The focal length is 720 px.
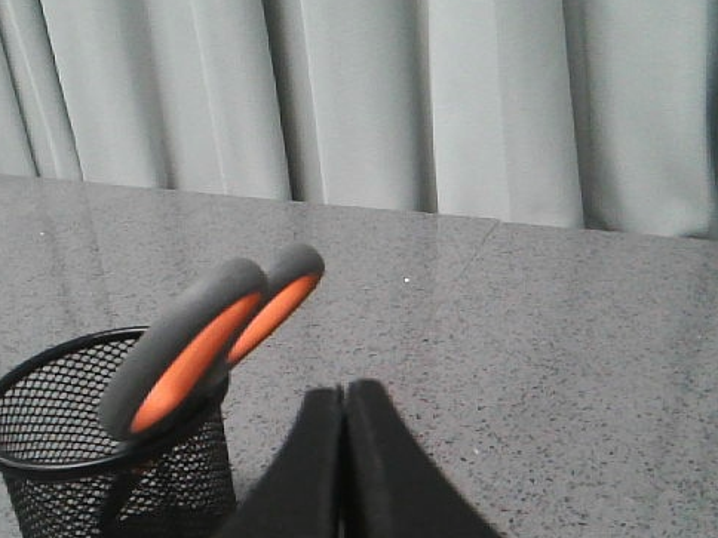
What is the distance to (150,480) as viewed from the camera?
0.24m

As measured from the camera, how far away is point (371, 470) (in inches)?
3.39

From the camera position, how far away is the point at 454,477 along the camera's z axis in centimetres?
35.5

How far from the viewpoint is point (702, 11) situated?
1.799ft

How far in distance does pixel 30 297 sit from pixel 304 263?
16.64 inches

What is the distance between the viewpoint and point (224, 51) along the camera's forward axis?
69.2cm

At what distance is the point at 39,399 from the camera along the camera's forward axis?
292 mm

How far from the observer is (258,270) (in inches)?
7.71

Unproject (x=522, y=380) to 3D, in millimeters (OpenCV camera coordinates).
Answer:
(95, 64, 426)

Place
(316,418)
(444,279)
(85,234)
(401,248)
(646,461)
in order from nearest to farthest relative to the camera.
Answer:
(316,418), (646,461), (444,279), (401,248), (85,234)

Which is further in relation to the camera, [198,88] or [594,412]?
[198,88]

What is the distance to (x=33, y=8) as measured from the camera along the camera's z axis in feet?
2.52

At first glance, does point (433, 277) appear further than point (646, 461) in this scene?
Yes

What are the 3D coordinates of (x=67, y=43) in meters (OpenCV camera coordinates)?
(-0.310, -0.240, 0.763)

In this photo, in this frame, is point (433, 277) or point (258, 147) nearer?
point (433, 277)

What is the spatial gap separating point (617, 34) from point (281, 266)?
48.6 cm

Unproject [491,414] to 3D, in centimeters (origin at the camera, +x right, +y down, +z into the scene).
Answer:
(7.2, 7.8, 39.9)

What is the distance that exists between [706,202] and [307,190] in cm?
37.5

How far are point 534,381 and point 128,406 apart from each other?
27.9cm

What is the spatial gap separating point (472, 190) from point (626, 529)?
1.291ft

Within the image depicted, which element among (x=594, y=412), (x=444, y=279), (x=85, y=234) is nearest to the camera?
(x=594, y=412)

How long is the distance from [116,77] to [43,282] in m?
0.28

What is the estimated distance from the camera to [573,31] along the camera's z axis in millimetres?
604
